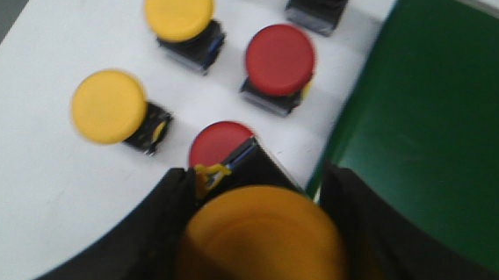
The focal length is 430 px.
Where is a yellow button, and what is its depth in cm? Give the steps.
Pixel: (110, 99)
Opposite edges: (72, 106), (146, 106)
Span in the image = 146 - 72 = 74 px
Actual span ≈ 3.7 cm
Distance from the camera = focal length · actual span / span in the image = 430 · 3.7 / 74 = 21.5 cm
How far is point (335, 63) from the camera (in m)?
0.30
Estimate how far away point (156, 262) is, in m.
0.08
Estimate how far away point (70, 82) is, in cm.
30.2
